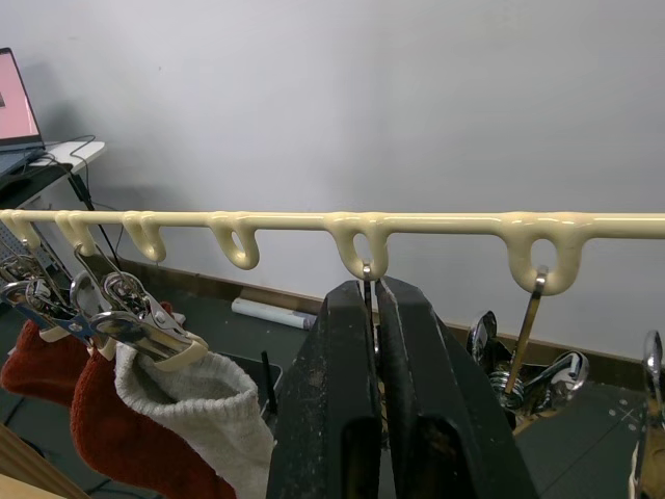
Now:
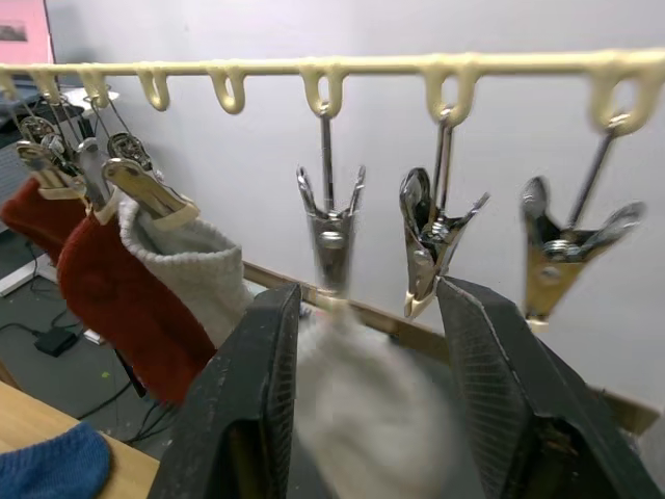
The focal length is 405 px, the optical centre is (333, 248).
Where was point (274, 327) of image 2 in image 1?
on the gripper
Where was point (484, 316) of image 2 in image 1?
on the gripper
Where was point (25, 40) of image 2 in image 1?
[3, 105]
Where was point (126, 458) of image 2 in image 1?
out of view
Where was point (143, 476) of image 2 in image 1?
out of view
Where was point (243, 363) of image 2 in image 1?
on the gripper
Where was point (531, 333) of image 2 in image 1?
on the gripper
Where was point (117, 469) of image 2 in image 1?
out of view
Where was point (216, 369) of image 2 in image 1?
on the gripper
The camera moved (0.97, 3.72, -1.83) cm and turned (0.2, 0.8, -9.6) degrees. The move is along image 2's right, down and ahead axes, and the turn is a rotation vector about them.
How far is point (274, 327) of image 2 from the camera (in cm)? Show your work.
Same point in image 1: it moves with the camera, so can't triangulate
Depth ≈ 7.5 cm
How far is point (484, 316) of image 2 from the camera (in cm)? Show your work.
Same point in image 1: it moves with the camera, so can't triangulate
Depth ≈ 7.6 cm
